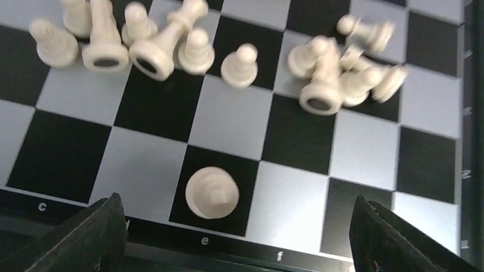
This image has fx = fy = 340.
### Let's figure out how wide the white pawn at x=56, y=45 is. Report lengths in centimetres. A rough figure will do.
I'd put it at 2 cm.

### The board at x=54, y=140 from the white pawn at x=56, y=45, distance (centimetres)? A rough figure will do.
Roughly 4 cm in a straight line.

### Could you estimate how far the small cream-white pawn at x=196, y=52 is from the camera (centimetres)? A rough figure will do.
14 cm, roughly.

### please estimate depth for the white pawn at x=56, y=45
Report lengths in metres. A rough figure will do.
That's 0.13 m.

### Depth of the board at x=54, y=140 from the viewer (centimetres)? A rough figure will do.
Somewhere near 13 cm.

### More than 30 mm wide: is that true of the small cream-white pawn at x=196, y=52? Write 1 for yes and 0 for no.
0

